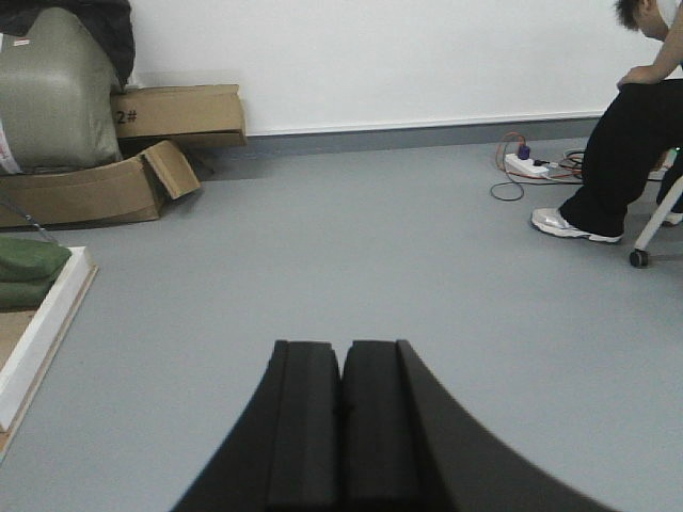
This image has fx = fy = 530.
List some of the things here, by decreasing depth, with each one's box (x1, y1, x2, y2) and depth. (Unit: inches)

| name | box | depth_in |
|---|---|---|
| white power strip | [505, 154, 549, 178] | 90.3 |
| cardboard box | [112, 85, 247, 148] | 82.8 |
| cardboard box | [0, 141, 201, 227] | 76.0 |
| white sneaker | [530, 208, 621, 243] | 74.5 |
| large green wrapped bundle | [0, 7, 121, 174] | 70.1 |
| white chair | [630, 176, 683, 268] | 67.0 |
| green fabric bag | [0, 237, 72, 308] | 58.5 |
| cardboard box | [0, 247, 97, 461] | 52.4 |

